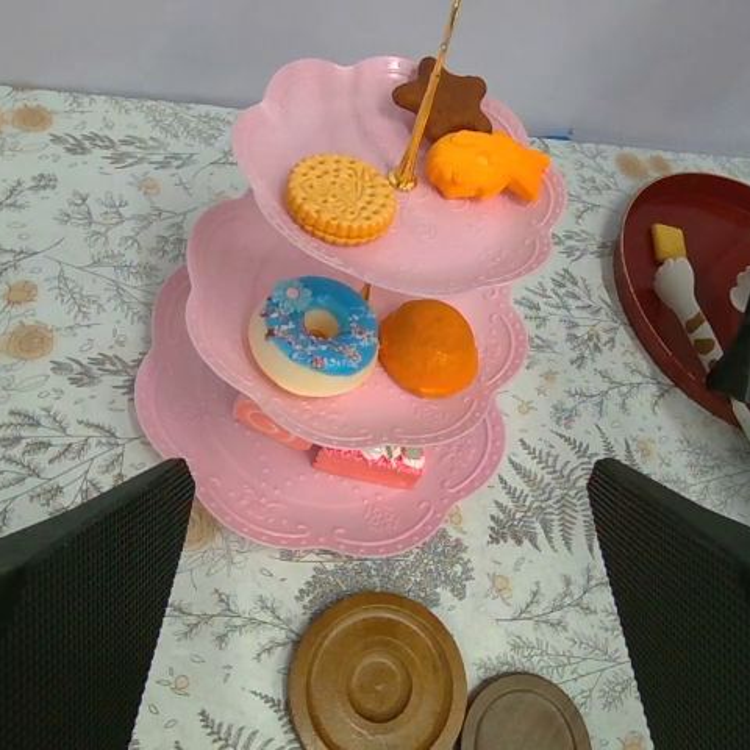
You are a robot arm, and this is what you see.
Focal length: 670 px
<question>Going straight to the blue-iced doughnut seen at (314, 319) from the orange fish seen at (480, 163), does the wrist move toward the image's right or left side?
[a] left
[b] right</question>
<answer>[a] left</answer>
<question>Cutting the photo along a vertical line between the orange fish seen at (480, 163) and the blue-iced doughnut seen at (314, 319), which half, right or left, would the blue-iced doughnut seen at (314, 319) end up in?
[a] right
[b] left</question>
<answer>[b] left</answer>
